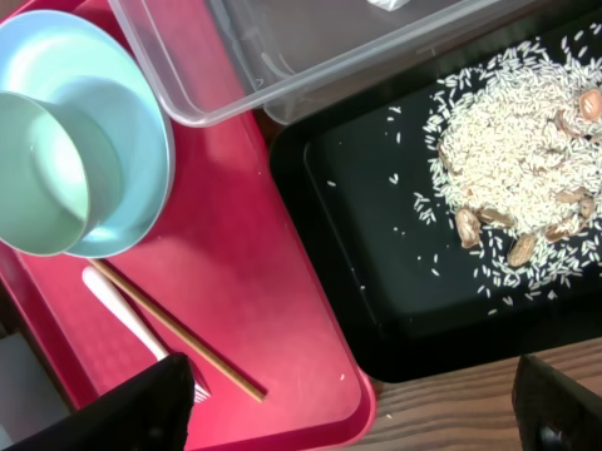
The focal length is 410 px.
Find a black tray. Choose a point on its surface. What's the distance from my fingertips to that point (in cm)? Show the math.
Where the fingertips would meet: pixel (351, 374), depth ≈ 9.5 cm
Black tray: pixel (422, 331), depth ≈ 30.4 cm
Ahead = object depth − fingertip depth = 30.4 − 9.5 = 20.9 cm
Right of the fingertips ≈ 5.2 cm
Down from the fingertips ≈ 4.5 cm
Distance = √(ahead² + right² + down²) = √(20.9² + 5.2² + 4.5²) = 22.0 cm
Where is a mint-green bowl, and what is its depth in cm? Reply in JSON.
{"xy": [36, 162], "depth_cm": 33.6}
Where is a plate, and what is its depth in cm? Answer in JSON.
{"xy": [50, 58], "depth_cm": 30.3}
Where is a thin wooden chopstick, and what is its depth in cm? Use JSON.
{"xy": [103, 268], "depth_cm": 35.0}
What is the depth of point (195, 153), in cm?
30.7
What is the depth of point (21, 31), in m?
0.29
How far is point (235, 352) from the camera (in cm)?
34.8
